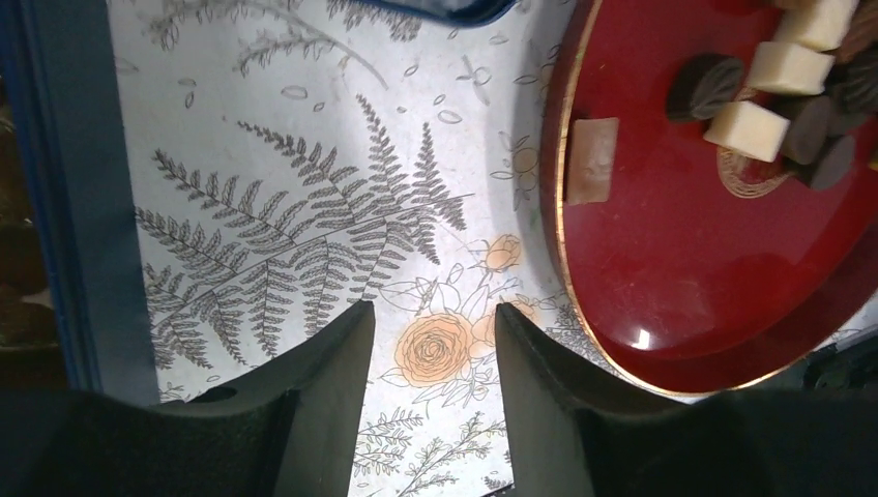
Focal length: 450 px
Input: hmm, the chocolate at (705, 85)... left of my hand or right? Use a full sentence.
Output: In this image, the chocolate at (705, 85) sits on the gripper's right.
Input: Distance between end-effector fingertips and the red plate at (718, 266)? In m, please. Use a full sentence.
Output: The separation between the fingertips and the red plate at (718, 266) measures 0.203 m.
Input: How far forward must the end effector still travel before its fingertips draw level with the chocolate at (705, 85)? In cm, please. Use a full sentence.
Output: In the gripper's forward direction, the gap from the tips to the chocolate at (705, 85) measures 10.3 cm.
